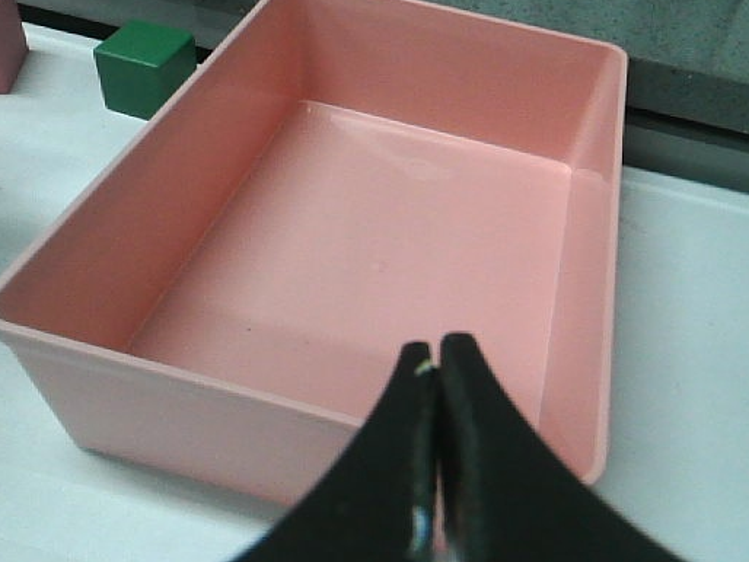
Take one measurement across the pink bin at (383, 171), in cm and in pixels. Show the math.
True size ≈ 25.0 cm
Edges: (54, 225), (614, 255)
Size in pixels = √((614 - 54)² + (255 - 225)²) = 561 px
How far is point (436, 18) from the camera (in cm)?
49.1
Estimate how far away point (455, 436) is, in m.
0.09
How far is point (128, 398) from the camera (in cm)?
28.3
